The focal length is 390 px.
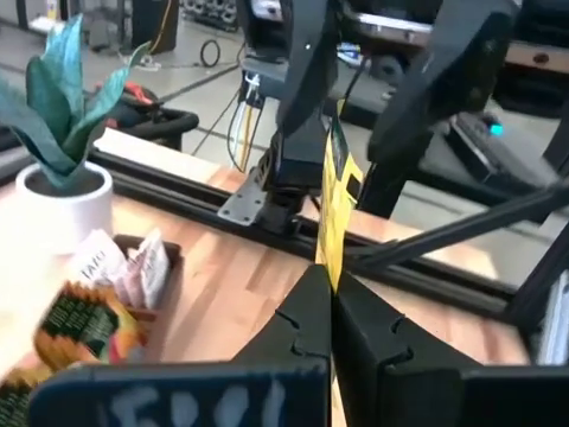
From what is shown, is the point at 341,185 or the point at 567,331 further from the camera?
the point at 567,331

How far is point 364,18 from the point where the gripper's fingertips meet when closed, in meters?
0.150

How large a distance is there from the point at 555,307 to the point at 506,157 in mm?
476

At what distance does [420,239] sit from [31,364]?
16.44 inches

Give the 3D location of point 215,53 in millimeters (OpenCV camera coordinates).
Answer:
(-810, -1870, 4534)

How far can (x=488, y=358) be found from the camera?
17.95 inches

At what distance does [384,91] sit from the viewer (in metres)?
0.855

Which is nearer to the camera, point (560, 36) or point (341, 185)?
point (341, 185)

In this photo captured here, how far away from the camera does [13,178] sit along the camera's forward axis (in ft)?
1.776

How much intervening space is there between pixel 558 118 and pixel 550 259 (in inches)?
14.12

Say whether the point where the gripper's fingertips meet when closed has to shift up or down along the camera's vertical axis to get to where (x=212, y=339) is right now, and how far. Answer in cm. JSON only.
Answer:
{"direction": "down", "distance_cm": 11.0}

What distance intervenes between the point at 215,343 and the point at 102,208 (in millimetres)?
208

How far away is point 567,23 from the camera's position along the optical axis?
0.519ft

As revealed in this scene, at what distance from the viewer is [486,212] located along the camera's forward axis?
0.454 m

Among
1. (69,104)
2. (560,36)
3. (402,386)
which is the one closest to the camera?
(402,386)

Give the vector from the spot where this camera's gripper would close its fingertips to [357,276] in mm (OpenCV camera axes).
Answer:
(89, 69, 429)

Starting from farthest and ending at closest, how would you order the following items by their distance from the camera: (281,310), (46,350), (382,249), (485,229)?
1. (382,249)
2. (485,229)
3. (46,350)
4. (281,310)

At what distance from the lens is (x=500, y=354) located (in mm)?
465

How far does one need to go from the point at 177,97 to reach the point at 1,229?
3.073 meters

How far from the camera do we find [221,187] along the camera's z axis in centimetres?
64.6

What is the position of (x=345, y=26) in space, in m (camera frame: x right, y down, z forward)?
(0.033, -0.100, 0.204)

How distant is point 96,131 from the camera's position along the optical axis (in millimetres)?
412

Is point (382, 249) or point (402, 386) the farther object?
point (382, 249)

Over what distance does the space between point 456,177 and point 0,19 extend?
15.015ft

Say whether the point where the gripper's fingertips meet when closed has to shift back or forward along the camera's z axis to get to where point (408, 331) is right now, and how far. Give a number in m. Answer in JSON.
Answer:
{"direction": "back", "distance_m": 0.040}

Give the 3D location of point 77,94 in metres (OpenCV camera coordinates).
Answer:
(-0.217, -0.125, 0.409)

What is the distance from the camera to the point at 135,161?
0.662m
